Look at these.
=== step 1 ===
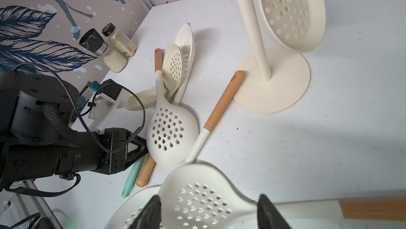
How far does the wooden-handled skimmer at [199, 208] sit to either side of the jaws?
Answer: left 11 mm
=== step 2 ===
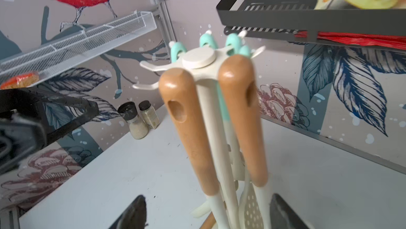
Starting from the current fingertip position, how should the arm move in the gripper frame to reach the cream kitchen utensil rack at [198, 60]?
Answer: left 7 mm; up 55 mm; forward 68 mm
